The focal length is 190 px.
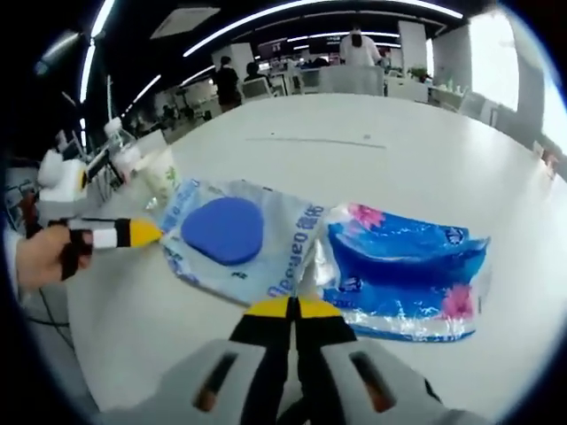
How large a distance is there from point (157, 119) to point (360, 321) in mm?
6146

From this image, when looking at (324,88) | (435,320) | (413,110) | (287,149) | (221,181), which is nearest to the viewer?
(435,320)

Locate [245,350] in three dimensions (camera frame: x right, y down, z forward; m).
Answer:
(-0.017, 0.050, 0.054)

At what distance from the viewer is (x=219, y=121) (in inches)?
25.52

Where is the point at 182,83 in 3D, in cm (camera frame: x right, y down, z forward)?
(-310.6, -376.8, 360.6)

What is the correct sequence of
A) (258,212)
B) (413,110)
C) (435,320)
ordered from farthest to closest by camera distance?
(413,110) → (258,212) → (435,320)

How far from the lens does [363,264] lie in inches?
4.57

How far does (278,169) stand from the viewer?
0.866 ft

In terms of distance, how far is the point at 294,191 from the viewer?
22.0 centimetres

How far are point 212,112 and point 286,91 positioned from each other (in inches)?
74.23

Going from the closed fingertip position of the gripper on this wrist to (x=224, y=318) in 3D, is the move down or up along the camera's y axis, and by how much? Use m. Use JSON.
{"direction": "down", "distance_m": 0.025}

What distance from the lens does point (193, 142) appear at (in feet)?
1.638

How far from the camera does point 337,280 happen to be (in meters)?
0.118

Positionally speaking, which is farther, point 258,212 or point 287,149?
point 287,149

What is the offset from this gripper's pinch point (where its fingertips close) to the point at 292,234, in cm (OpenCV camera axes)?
(-1.0, -4.0, 2.2)

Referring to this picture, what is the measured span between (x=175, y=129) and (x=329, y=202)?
5.793 meters

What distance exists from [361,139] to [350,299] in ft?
0.929

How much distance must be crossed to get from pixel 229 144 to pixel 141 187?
26.1 cm

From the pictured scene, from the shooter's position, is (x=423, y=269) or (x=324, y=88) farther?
(x=324, y=88)

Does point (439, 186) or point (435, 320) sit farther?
point (439, 186)

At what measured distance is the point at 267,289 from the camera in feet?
0.426

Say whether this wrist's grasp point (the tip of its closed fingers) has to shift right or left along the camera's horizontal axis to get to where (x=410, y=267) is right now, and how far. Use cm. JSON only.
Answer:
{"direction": "right", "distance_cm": 6.9}

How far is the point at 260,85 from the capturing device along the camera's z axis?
212.7 centimetres

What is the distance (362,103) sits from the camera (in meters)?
0.526

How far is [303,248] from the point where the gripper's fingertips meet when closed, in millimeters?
32

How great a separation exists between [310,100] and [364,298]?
2.411ft

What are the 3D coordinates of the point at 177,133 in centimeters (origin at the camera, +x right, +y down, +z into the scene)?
(-311.9, -225.1, 401.4)
